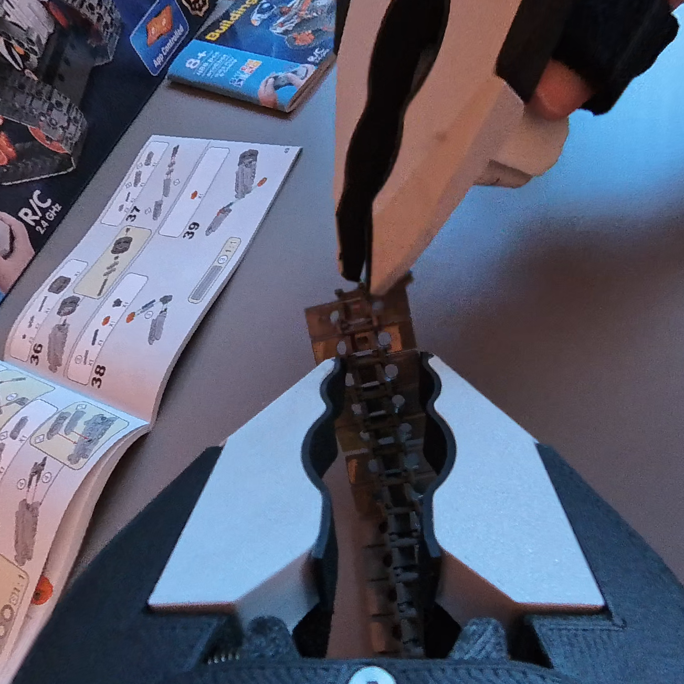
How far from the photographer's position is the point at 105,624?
0.060m

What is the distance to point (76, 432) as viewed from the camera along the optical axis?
214 millimetres

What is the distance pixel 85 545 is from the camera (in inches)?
7.94

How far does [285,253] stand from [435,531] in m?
0.198

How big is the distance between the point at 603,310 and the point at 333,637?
0.559 ft

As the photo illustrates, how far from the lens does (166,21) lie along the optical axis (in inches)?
14.09

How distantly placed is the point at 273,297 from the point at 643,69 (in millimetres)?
172

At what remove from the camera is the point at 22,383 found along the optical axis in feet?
0.807

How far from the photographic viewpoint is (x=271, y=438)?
0.318 feet

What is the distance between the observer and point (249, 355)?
22.2cm

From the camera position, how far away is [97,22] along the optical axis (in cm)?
32.0

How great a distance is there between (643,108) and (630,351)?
0.431 feet

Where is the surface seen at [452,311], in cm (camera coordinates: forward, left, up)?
(19.4, -5.2, 1.3)

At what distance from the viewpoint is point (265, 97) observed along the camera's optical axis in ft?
1.000

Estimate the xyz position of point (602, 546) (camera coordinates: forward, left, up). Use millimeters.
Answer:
(63, -44, -35)

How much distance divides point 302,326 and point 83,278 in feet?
0.499

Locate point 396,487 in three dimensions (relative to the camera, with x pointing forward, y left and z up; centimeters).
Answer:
(14.3, -2.0, -5.3)
